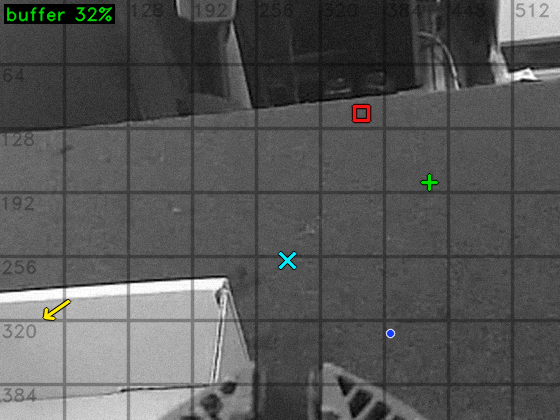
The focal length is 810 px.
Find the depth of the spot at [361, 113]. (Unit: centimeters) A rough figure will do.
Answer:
Measured from the camera, the spot at [361, 113] is 40 cm away.
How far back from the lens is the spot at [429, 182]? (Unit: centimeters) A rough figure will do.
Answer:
By my estimate, the spot at [429, 182] is 36 cm from the camera.
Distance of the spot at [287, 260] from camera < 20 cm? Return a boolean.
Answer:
false
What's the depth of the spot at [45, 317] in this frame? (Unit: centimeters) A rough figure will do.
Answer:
The distance from the camera to the spot at [45, 317] is 26 cm.
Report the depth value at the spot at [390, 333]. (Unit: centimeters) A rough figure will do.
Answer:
The picture puts the spot at [390, 333] at a depth of 30 cm.
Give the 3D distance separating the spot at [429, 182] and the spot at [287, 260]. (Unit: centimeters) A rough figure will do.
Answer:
The 3D distance between the spot at [429, 182] and the spot at [287, 260] comes to 7 cm.
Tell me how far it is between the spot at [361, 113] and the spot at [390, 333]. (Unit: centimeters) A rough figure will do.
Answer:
The distance of the spot at [361, 113] from the spot at [390, 333] is about 14 cm.
